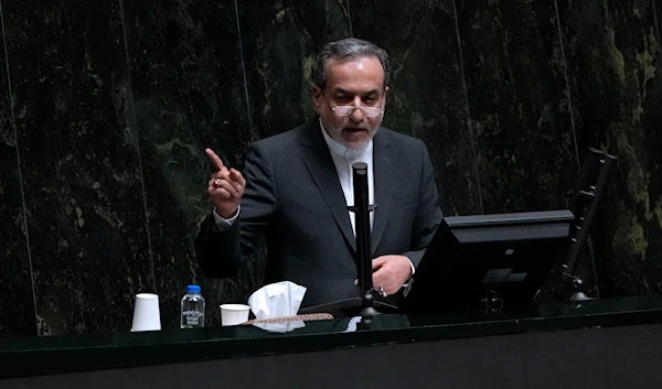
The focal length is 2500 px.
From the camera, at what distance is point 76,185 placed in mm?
10445

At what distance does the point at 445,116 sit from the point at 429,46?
13.3 inches

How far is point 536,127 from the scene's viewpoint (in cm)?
1195

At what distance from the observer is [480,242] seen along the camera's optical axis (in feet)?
20.4

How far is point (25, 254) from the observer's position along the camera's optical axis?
10242 mm

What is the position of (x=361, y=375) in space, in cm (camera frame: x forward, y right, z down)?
(520, 6, 38)

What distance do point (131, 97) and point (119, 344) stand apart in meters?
6.06

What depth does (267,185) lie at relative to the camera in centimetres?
830

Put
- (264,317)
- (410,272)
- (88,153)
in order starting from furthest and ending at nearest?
(88,153) > (410,272) > (264,317)

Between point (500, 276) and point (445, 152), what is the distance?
17.4 ft

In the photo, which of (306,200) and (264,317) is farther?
(306,200)

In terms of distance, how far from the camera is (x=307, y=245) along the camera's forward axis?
823 centimetres

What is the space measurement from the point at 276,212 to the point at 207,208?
265 centimetres

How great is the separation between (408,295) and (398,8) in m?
5.30

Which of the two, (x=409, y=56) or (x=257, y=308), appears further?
(x=409, y=56)

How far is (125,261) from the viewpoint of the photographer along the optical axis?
416 inches

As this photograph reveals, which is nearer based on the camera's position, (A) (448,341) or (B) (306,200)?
(A) (448,341)

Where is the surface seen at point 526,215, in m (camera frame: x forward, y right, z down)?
(6.43, 0.50, 0.05)

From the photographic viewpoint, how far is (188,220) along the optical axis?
428 inches

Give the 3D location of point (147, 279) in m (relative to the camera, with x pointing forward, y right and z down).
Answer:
(10.64, -0.78, 0.36)

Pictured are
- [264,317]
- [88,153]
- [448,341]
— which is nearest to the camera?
[448,341]

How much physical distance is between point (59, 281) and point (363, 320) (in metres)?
4.71

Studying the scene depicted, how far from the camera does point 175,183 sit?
1084 cm
